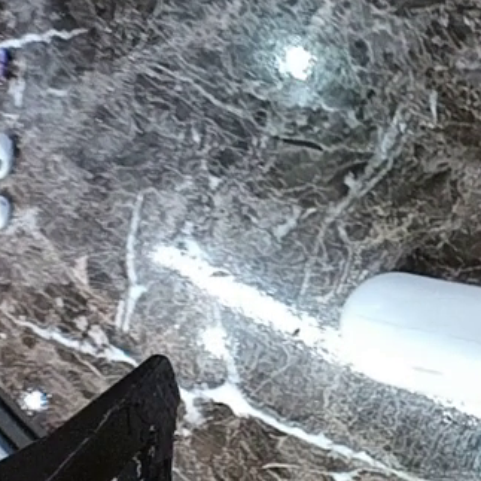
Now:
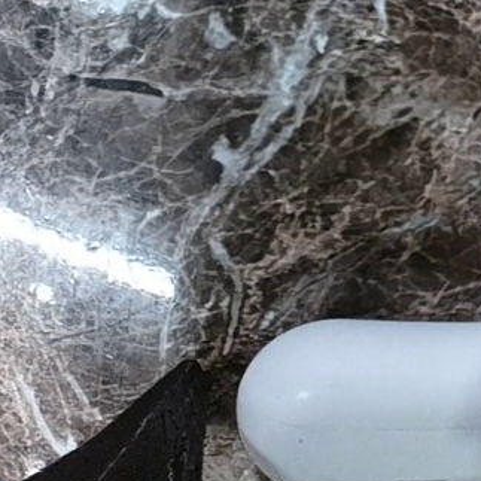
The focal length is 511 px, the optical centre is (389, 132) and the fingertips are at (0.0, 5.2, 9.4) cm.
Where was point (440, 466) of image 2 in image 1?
[439, 361]
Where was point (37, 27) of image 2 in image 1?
[258, 110]
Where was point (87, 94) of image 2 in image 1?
[283, 146]
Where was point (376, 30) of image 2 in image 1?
[430, 121]
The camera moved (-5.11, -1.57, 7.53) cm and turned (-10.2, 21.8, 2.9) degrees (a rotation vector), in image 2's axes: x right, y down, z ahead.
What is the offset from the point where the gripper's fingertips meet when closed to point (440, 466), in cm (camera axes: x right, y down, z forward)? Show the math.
Same point in image 1: (439, 361)
Lens distortion: too large to triangulate
Depth by eye ≈ 7.6 cm
Right of the camera ≈ 0.9 cm
Down from the camera ≈ 5.8 cm
Offset = (right, down, depth) - fingertips = (0.9, 5.8, 7.6) - (0.0, 5.2, 9.4) = (0.9, 0.6, -1.8) cm
Would the fingertips close on that exact spot? yes
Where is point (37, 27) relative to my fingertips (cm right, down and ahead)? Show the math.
Same point in image 1: (258, 110)
Lens distortion: too large to triangulate
Depth by eye ≈ 8.5 cm
Right of the camera ≈ -7.1 cm
Down from the camera ≈ -2.1 cm
Offset = (right, down, depth) - fingertips = (-7.1, -2.1, 8.5) - (0.0, 5.2, 9.4) = (-7.1, -7.3, -0.9) cm
Would the fingertips close on that exact spot? no
